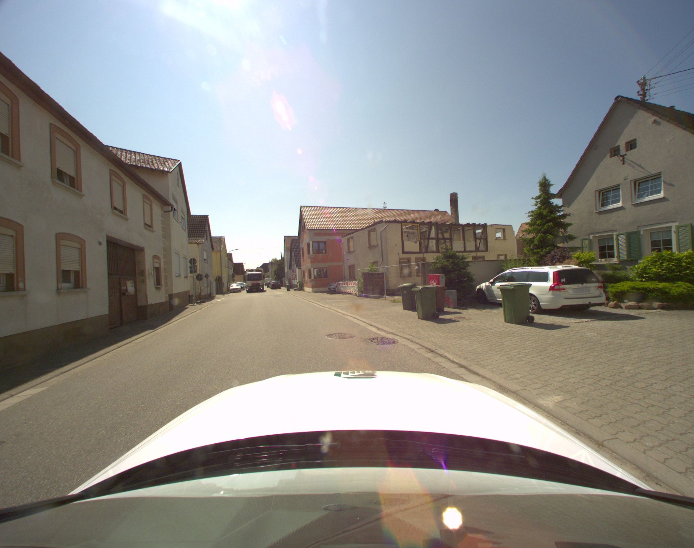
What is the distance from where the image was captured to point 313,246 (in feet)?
96.6

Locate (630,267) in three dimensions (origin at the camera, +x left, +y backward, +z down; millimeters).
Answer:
(-10312, -9608, -178)

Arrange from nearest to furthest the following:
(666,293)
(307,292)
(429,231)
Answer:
1. (666,293)
2. (429,231)
3. (307,292)

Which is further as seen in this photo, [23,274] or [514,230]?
[514,230]

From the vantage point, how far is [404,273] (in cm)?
2359

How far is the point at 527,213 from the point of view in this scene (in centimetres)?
1396

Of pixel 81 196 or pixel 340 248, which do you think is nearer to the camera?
pixel 81 196

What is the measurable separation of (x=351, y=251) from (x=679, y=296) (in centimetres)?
1907

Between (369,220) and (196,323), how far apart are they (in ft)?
85.0

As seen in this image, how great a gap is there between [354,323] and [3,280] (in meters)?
8.07

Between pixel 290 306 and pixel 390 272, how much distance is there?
747 cm

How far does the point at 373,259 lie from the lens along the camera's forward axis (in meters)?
20.3

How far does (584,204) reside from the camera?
1310 cm

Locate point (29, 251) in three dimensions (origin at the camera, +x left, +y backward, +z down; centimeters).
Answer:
(714, -574, -47)

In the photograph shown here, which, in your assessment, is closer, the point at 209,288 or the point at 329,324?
the point at 329,324

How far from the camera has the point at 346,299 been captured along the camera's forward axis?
56.8ft

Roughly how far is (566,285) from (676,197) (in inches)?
291

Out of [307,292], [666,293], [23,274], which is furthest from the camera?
[307,292]

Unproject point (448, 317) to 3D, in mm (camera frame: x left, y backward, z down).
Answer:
(-3077, -8250, 1410)

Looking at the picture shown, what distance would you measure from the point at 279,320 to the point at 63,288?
5650mm

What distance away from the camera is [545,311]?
27.8ft

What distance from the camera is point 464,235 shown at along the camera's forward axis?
81.9 feet

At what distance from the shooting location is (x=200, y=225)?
29.3 meters
